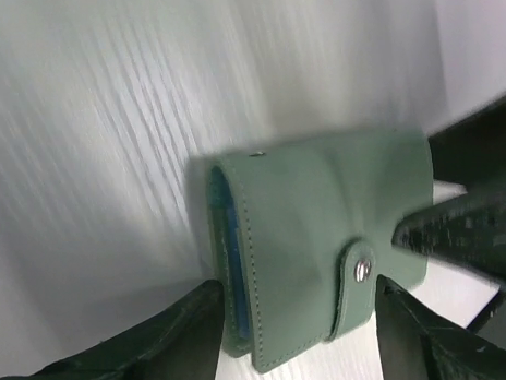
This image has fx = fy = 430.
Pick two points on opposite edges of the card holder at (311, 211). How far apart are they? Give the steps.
Real size ≈ 8.1 cm
Edge pixels: (313, 136), (338, 337)
Size in the image = √((338 - 313)² + (337 - 136)²) = 203 px
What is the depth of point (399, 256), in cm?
19.2
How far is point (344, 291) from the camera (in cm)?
16.8
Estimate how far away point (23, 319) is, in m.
0.114
